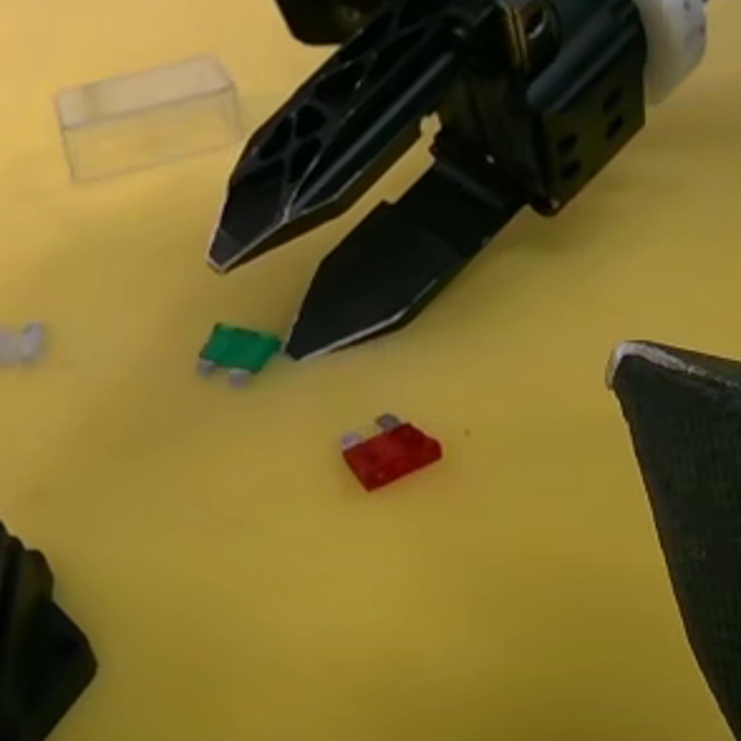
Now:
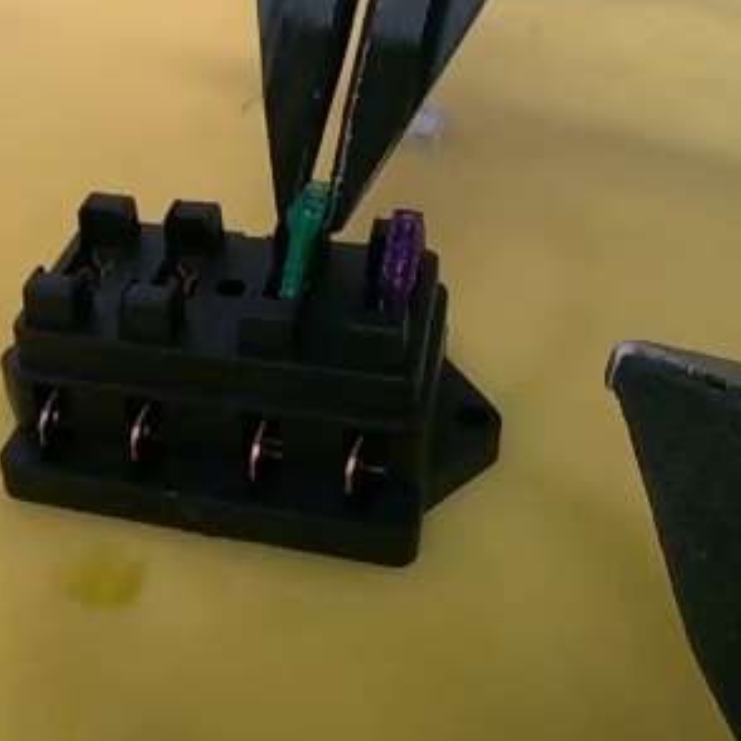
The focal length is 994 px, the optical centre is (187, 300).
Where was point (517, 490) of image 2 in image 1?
[113, 698]
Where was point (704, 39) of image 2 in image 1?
hidden
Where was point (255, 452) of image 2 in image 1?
out of view
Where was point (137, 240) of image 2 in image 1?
out of view
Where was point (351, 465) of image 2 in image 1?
out of view
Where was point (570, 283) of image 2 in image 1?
[148, 481]
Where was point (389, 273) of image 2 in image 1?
out of view
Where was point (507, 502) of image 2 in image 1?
[106, 712]
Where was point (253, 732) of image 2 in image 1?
out of view
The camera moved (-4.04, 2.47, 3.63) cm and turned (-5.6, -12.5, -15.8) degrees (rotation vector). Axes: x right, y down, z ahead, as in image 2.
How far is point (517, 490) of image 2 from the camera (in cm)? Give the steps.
In image 1: (113, 698)
Lens distortion: small
Corrected for the turn = (113, 698) rotated by (5.6, 12.5, 15.8) degrees = (238, 585)
Disparity in x = 238 - 517 = -279 px
Pixels from centre = 238 - 187 = 51 px
Depth = (focal length * move right - pixels from centre * move ahead) / disparity = (994 * (-4.04) - 51 * 3.63) / (-279) = (-4015.76 - 185.13) / (-279) = -4200.89 / (-279) = 15.1 cm
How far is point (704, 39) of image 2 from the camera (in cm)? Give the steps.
In image 1: hidden, so can't triangulate
Estimated depth: about 27.2 cm
